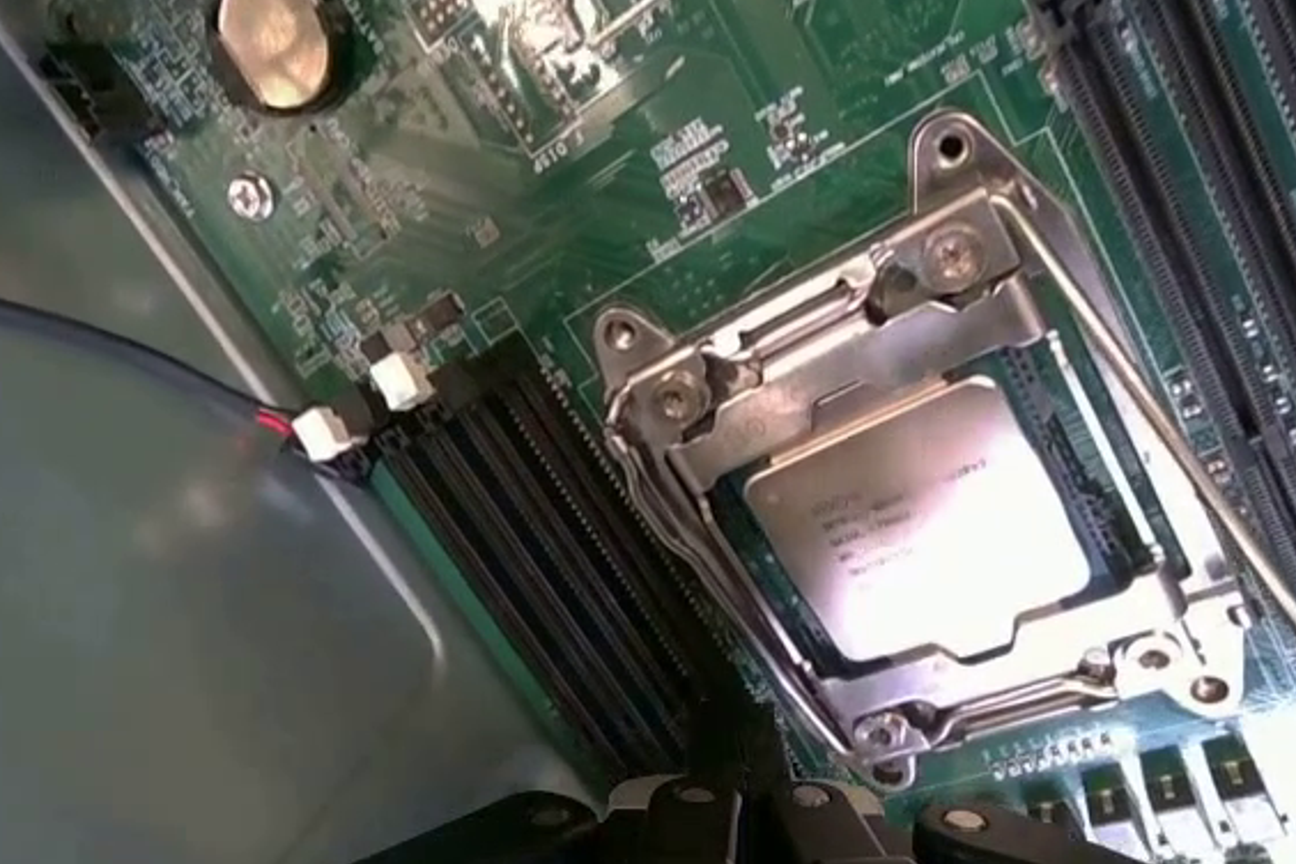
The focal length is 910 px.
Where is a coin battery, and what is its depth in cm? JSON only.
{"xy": [276, 40], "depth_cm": 13.8}
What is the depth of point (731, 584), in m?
0.158
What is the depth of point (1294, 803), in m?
0.149
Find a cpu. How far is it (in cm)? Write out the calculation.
Position in the image: (918, 525)
Edge pixels: (804, 597), (1048, 473)
Span in pixels = sqrt((1048 - 804)^2 + (597 - 473)^2) = 274 px
Real span: about 4.2 cm
Distance from the camera = focal length * real span / span in pixels = 910 * 4.2 / 274 = 13.9 cm
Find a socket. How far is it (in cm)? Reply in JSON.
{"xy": [679, 398], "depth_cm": 14.4}
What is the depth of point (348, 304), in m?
0.161
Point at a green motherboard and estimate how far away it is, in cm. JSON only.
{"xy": [757, 132], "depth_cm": 12.9}
